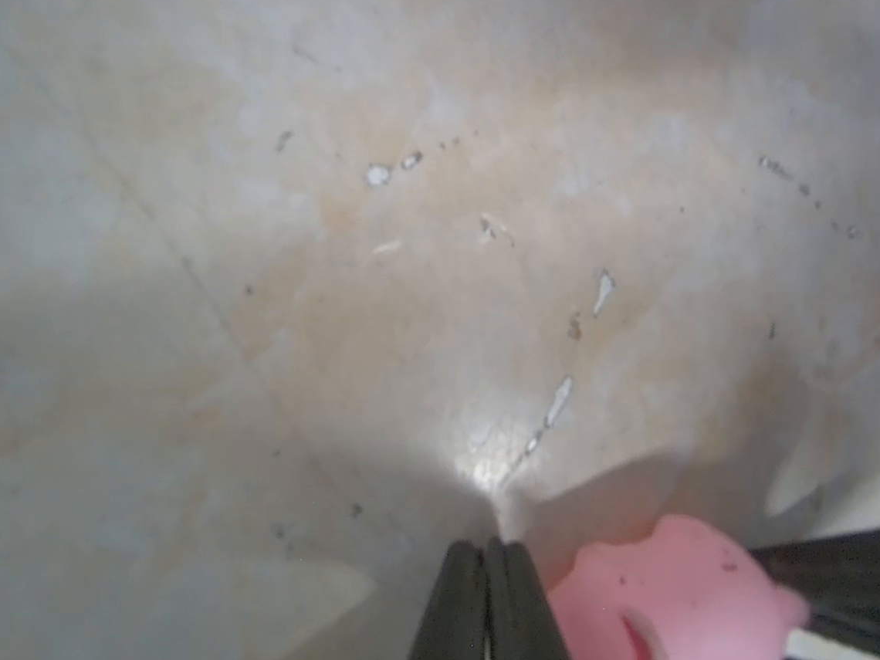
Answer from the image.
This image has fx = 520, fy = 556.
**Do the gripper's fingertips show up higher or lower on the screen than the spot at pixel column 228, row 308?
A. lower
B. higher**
A.

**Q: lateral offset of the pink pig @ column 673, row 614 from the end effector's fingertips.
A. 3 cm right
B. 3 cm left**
A.

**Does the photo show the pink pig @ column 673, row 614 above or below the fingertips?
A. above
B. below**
B.

